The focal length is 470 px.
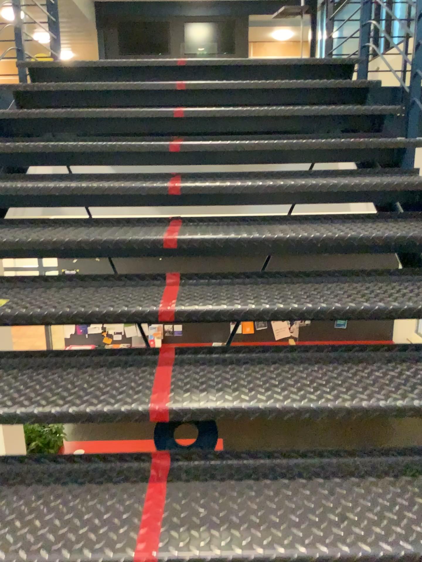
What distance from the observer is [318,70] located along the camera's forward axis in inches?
110

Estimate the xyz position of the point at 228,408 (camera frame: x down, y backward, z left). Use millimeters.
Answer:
(342, -1192, -47)

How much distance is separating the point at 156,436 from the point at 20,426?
35cm

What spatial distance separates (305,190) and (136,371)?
117 centimetres

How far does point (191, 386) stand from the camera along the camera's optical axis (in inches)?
50.7

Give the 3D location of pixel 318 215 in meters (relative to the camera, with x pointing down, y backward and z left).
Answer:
(-0.25, -1.97, -0.46)

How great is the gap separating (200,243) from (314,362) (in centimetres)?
59

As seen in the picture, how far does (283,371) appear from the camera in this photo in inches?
53.9

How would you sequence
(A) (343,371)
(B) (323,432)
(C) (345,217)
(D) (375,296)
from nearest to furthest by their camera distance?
(B) (323,432)
(A) (343,371)
(D) (375,296)
(C) (345,217)

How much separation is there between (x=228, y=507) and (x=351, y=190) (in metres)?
1.48

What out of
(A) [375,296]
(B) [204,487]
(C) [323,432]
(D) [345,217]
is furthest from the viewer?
(D) [345,217]

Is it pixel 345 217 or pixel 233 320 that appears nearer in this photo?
pixel 233 320

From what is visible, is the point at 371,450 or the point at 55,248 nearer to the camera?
the point at 371,450

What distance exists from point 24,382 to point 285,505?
2.56ft

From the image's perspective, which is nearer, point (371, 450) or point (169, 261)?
point (371, 450)

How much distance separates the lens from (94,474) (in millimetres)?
1183

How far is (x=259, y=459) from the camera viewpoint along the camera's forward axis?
123 centimetres

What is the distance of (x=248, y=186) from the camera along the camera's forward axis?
2.13 metres

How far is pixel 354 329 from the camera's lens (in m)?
1.57

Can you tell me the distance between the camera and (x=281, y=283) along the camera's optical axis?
5.41 feet

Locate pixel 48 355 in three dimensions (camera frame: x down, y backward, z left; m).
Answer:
(0.25, -1.46, 0.51)

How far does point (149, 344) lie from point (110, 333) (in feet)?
0.42

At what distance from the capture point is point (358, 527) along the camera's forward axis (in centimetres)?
100
